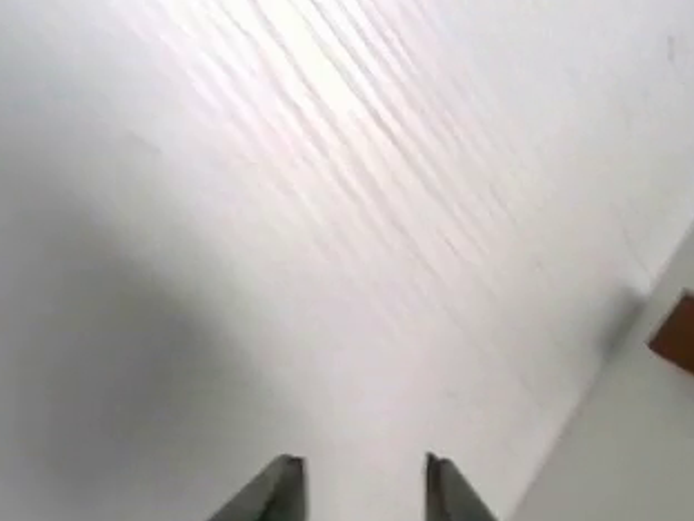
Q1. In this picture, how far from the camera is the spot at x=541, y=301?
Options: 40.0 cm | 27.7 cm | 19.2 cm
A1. 27.7 cm

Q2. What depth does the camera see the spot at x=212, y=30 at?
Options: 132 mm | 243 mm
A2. 243 mm

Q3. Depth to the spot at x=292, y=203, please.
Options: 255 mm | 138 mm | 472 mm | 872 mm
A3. 255 mm

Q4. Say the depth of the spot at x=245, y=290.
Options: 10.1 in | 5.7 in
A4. 10.1 in

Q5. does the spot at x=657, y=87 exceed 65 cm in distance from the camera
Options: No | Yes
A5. No

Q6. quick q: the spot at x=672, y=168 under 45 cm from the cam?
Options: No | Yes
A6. Yes

